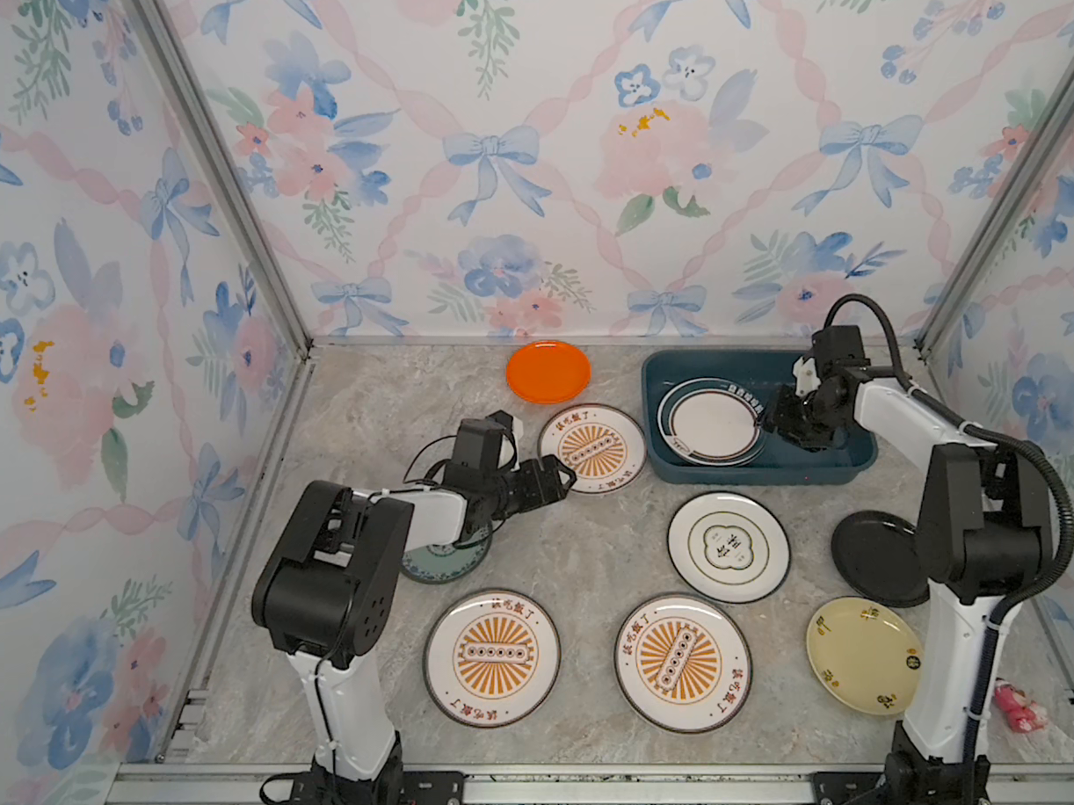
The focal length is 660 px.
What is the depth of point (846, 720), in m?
0.819
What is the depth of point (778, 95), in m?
0.921
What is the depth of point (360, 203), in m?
1.046
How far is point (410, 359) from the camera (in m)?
1.207
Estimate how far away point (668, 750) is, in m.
0.796
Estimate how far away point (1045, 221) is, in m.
0.973
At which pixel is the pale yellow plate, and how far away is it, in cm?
(866, 656), 86.2 cm
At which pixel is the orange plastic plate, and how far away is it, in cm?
(541, 372), 118.3 cm
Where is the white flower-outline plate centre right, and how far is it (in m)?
(724, 547), 0.963 m
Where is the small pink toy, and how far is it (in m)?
(1025, 715), 0.793 m
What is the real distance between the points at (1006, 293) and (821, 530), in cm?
50.0
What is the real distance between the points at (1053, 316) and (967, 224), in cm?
21.5
